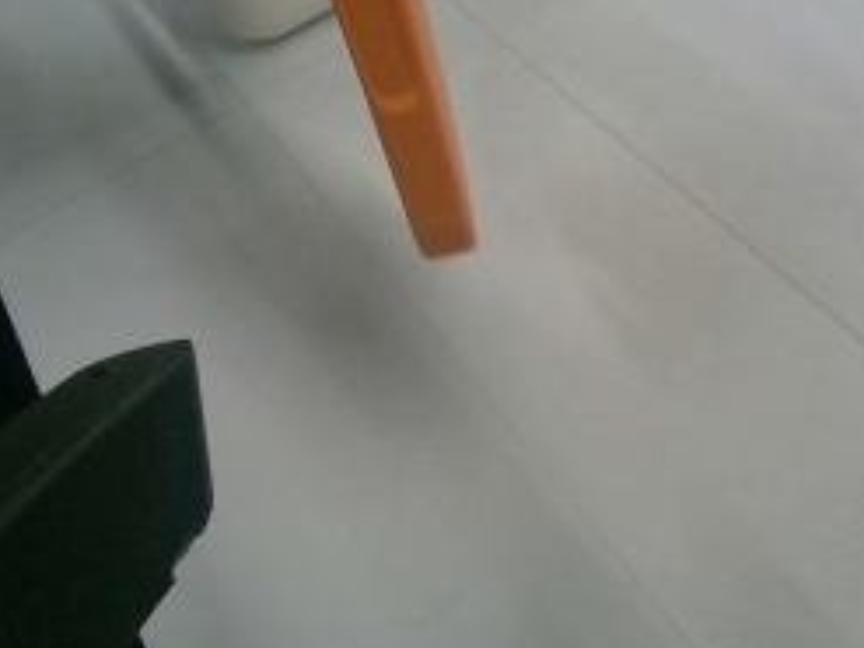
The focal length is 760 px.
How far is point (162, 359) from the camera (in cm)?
8.2
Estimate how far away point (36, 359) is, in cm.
24.6
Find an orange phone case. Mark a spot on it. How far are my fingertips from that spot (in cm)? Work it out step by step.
Where the fingertips would meet: at (569, 373), depth ≈ 11.2 cm
Orange phone case: at (411, 92), depth ≈ 13.2 cm
Forward = object depth − fingertip depth = 13.2 − 11.2 = 2.0 cm
Right of the fingertips ≈ -2.6 cm
Down from the fingertips ≈ -4.7 cm
Straight-line distance = √(forward² + right² + down²) = √(2.0² + (-2.6)² + (-4.7)²) = 5.7 cm
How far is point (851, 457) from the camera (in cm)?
19.7
